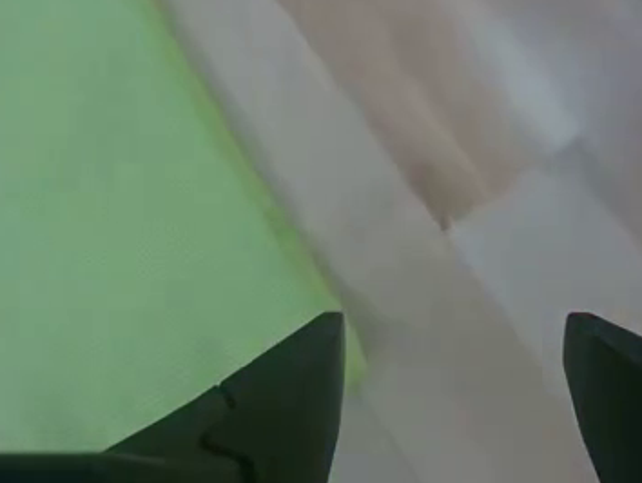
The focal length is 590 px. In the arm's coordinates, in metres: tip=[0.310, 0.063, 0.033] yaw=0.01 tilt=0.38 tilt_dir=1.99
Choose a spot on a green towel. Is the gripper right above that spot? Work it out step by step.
Green towel: pixel (64, 266)
Going straight down, the gripper lands at: (469, 301)
Gap right in the picture ≈ -0.117 m
Gap up in the picture ≈ 0.007 m
Picture right, in the arm's axes = (cos(yaw), sin(yaw)) = (cos(0.01), sin(0.01)) = (1.000, 0.010)
Picture up, in the arm's axes = (-sin(yaw), cos(yaw)) = (-0.010, 1.000)
Move = gap right × picture right + gap up × picture up = -0.117 × (1.000, 0.010) + 0.007 × (-0.010, 1.000) = (-0.117, 0.006) m
New position = tip + move = (0.310, 0.063) + (-0.117, 0.006) = (0.193, 0.069) m
Length of the move = √((-0.117)² + 0.006²) = 0.117 m
Lined up (within 0.02 m)? 0.117 ≥ 0.02, so no
